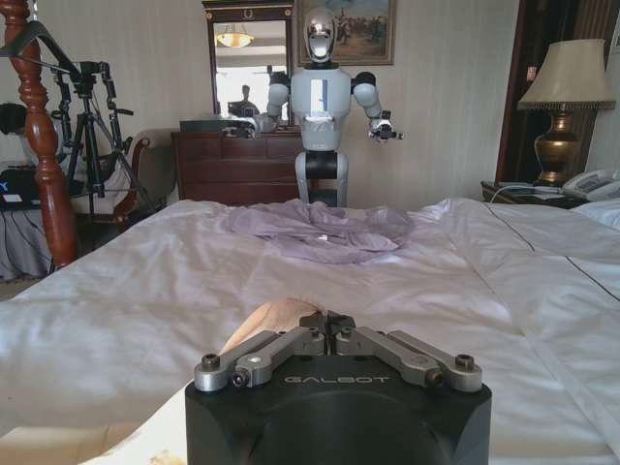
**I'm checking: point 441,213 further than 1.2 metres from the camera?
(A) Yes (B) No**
A

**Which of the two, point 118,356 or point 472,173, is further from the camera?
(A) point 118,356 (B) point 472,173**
B

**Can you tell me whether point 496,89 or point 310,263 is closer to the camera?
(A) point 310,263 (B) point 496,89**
A

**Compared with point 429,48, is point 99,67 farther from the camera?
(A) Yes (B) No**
B

